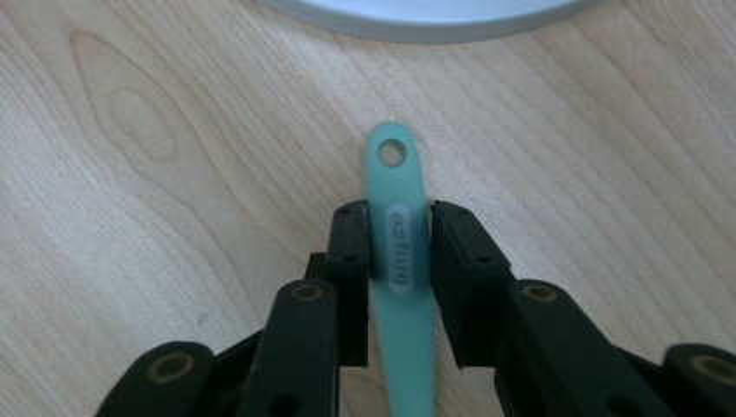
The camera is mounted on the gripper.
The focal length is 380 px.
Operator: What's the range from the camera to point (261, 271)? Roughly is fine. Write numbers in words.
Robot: Four inches.
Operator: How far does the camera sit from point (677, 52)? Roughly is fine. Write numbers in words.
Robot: Four inches.
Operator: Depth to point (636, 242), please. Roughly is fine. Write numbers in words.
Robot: Four inches.
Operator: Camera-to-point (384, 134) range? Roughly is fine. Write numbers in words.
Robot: Four inches.
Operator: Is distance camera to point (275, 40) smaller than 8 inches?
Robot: Yep.
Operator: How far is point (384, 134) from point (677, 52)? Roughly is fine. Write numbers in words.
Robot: Three inches.
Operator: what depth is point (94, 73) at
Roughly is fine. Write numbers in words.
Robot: Four inches.
